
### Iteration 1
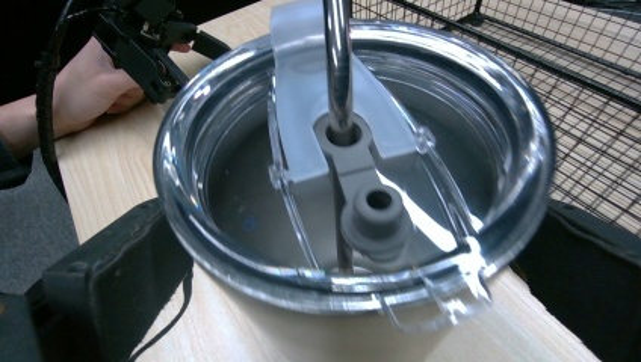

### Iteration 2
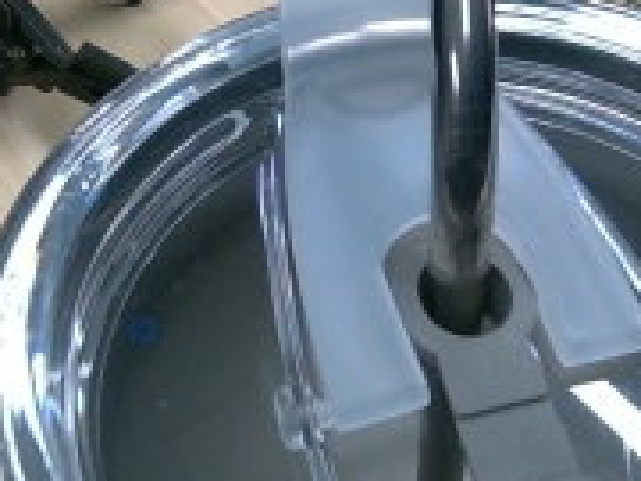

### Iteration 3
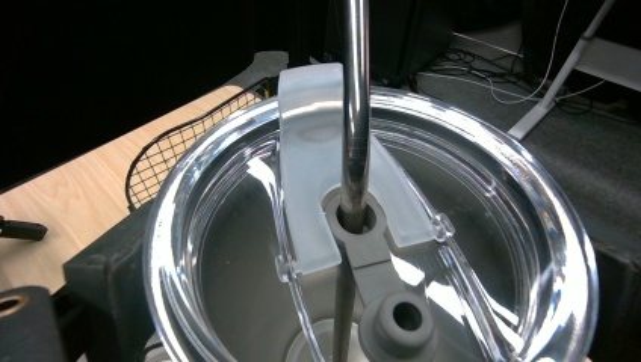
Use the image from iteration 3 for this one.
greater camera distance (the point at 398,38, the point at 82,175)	The point at 398,38.

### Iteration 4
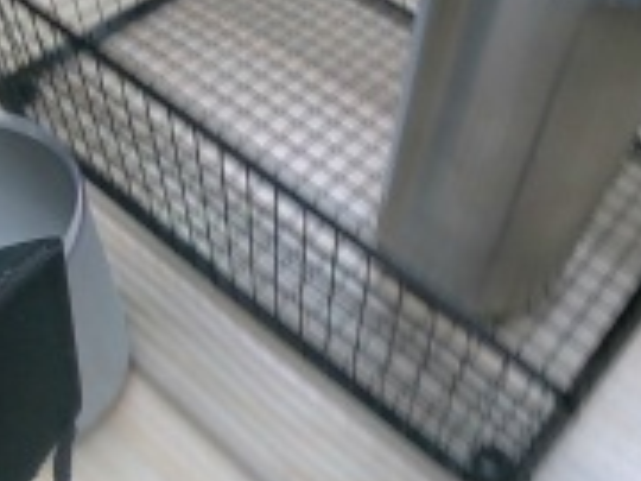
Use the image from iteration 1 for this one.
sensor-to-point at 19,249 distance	104.0 cm.
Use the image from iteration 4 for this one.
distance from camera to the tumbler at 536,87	22.6 cm.
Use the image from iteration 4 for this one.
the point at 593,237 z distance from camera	36.2 cm.
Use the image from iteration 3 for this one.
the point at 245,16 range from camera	150.7 cm.
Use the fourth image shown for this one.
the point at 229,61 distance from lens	43.1 cm.
